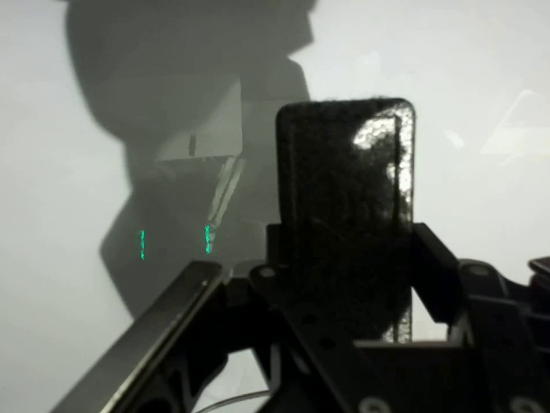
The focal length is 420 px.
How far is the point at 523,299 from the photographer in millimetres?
120

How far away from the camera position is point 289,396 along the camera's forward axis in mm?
81

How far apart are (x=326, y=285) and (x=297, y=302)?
0.06m

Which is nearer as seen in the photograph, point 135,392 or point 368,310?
point 135,392

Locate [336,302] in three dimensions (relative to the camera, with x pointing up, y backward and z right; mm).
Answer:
(-37, -161, 24)

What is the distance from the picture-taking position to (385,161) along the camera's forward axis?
158 millimetres

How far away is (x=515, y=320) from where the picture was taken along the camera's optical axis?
95 mm

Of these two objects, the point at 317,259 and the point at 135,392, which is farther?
the point at 317,259

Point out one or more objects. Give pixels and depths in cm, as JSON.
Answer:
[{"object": "eraser", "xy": [345, 160], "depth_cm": 15.8}]

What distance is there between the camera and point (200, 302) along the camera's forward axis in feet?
0.35

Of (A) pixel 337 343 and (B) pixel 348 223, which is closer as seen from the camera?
(A) pixel 337 343

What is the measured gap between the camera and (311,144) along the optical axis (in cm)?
15.8

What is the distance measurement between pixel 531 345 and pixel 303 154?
96 millimetres

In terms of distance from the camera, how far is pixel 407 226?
6.23 inches

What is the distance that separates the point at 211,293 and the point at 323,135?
76 millimetres

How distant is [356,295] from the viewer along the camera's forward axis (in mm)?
159

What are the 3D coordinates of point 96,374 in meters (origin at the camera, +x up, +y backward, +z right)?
(-0.033, -0.083, -0.035)

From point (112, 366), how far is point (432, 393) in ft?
0.21
